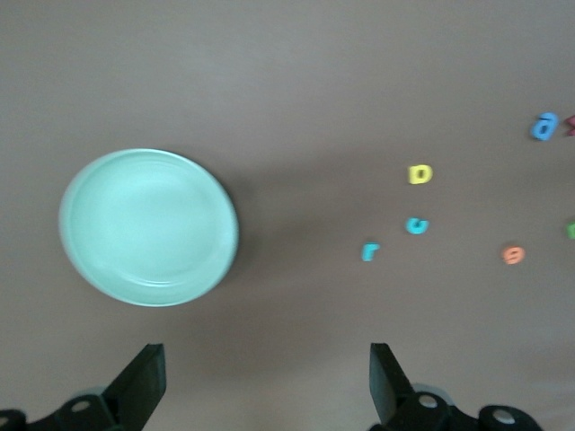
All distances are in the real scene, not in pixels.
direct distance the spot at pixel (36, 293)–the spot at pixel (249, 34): 0.415 metres
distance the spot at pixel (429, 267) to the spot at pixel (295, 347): 0.225 metres
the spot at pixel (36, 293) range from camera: 0.443 metres
